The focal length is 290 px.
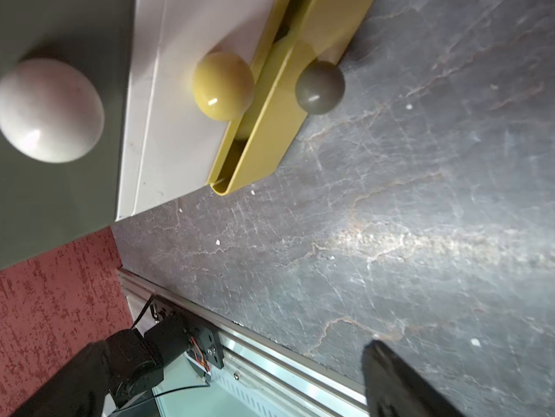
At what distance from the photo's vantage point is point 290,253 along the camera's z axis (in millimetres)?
291

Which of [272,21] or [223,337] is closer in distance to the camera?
[272,21]

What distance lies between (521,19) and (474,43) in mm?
18

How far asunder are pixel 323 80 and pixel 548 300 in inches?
6.47

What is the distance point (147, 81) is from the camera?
0.11 meters

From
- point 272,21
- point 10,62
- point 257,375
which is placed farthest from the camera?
point 257,375

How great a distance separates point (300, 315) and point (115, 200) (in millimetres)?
226

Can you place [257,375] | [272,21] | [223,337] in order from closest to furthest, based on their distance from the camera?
[272,21] < [257,375] < [223,337]

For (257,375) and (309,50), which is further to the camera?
(257,375)

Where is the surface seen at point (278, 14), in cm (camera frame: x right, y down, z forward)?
(0.0, -8.8, 13.8)

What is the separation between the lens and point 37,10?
0.224 ft

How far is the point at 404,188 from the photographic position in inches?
8.17

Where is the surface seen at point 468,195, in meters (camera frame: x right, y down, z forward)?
(0.108, -0.007, 0.188)

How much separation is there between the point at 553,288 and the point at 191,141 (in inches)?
8.21

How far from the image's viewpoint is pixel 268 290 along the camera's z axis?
33.1 cm

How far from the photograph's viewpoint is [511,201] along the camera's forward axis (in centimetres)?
17.8

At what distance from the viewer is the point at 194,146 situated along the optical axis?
16.6 cm

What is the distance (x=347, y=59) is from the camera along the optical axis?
0.655 ft

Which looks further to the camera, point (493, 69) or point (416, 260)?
point (416, 260)

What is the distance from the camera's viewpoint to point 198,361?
0.50 meters

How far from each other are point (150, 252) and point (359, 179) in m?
0.43

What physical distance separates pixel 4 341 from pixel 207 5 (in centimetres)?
77.0

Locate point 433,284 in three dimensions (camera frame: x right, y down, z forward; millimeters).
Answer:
(103, 47, 218)
